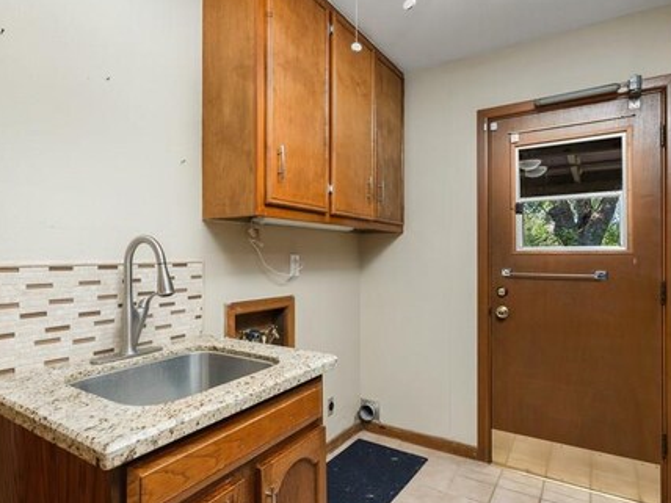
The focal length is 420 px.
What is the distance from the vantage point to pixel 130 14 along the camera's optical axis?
138cm

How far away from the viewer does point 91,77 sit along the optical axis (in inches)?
49.1

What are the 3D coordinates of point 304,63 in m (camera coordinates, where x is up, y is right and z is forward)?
(0.79, -0.14, 1.75)

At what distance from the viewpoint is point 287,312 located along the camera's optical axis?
2.13 meters

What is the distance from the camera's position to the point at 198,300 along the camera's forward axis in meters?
1.62

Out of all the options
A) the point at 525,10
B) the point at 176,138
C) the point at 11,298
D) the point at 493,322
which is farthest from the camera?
the point at 493,322

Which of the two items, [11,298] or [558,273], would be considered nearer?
[11,298]

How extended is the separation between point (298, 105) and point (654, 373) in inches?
82.5

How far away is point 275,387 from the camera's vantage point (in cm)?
108

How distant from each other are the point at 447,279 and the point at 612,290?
789mm

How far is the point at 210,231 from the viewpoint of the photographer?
1693mm

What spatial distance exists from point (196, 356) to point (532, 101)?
218 centimetres

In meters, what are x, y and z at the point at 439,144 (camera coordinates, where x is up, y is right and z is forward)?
(0.65, 0.62, 2.65)

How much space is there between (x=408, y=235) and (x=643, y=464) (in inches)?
63.8

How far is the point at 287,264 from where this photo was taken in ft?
7.06

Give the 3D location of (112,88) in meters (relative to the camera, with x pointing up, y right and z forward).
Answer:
(0.54, -0.74, 1.31)

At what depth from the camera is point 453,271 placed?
2597 mm

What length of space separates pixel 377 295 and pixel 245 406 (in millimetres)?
1923

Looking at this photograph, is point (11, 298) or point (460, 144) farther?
point (460, 144)

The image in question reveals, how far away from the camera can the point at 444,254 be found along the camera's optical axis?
8.62 feet

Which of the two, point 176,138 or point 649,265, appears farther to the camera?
point 649,265

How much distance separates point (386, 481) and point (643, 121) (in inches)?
86.8

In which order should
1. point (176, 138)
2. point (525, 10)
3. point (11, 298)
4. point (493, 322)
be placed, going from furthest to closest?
point (493, 322)
point (525, 10)
point (176, 138)
point (11, 298)
